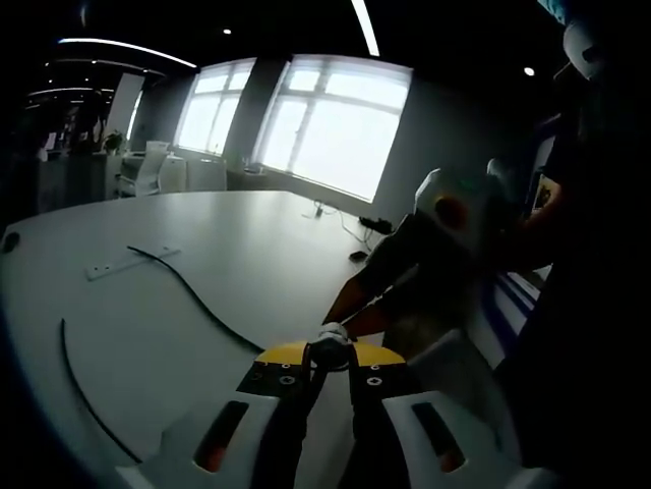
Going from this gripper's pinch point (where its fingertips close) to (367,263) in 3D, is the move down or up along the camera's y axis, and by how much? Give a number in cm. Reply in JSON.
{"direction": "up", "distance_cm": 4.3}

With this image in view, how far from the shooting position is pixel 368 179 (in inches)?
92.86

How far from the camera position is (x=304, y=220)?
1255 millimetres

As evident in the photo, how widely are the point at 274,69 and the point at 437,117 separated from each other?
246.7 cm

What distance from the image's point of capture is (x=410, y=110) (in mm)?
1921

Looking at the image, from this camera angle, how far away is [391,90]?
2018mm

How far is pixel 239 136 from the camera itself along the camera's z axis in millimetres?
2763

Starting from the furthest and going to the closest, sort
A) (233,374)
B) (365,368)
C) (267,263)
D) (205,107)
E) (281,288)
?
1. (205,107)
2. (267,263)
3. (281,288)
4. (233,374)
5. (365,368)

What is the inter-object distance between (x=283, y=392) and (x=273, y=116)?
3.288 metres

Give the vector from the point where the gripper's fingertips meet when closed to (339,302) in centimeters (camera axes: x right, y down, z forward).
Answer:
(0.5, -1.1, 6.4)

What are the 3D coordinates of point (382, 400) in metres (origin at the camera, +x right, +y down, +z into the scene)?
(0.019, 0.053, 0.059)

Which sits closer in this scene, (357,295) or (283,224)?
(357,295)

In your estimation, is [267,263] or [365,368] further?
[267,263]

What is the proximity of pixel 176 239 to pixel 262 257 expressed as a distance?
29.5cm

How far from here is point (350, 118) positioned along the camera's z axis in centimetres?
227.6

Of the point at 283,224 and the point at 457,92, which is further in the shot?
the point at 457,92

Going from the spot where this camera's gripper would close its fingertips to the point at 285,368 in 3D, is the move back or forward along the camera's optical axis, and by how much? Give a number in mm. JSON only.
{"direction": "back", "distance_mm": 32}

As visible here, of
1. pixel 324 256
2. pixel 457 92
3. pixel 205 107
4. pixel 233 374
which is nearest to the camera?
pixel 233 374

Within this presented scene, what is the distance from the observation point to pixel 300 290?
0.557 meters

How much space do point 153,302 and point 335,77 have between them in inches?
120.19

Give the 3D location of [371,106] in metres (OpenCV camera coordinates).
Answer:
(0.507, -1.681, 2.155)

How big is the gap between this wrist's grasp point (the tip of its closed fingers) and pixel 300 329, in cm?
32.8

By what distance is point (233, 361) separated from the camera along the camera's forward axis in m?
0.286

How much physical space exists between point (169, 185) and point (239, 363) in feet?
11.289

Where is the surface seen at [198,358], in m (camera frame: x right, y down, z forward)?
(-0.205, 0.174, 0.259)

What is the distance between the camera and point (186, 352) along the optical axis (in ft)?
0.839

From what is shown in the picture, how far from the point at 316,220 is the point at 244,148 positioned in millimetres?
2247
